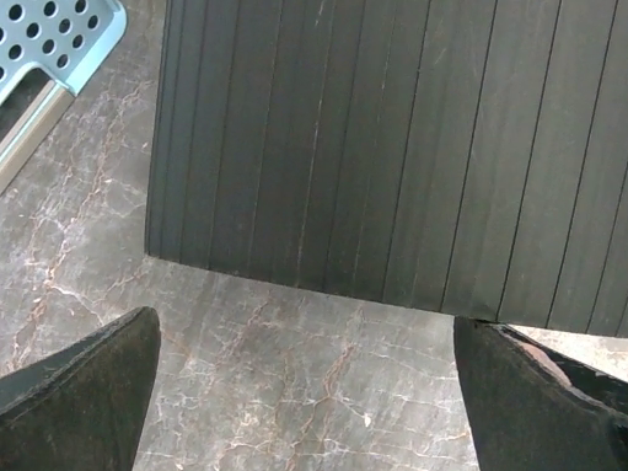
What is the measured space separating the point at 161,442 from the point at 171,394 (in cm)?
2.6

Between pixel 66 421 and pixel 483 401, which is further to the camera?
pixel 483 401

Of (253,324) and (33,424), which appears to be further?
(253,324)

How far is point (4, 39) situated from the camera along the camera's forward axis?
0.266 metres

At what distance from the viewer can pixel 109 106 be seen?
32.1 centimetres

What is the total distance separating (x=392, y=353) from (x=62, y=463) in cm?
22.8

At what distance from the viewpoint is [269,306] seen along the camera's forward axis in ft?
0.989

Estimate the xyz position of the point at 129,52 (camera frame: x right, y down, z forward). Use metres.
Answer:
(-0.113, -0.112, 0.326)

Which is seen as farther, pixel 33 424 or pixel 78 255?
pixel 78 255

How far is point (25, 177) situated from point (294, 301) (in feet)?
0.577

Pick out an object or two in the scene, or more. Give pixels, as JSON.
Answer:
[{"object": "container", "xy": [433, 128]}]

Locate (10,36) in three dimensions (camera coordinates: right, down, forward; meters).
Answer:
(-0.153, -0.100, 0.268)

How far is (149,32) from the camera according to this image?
1.076 ft

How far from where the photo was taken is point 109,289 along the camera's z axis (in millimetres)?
303

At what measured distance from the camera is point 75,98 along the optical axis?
320 mm

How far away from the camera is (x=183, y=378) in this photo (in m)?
0.295

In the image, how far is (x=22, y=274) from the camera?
0.996ft
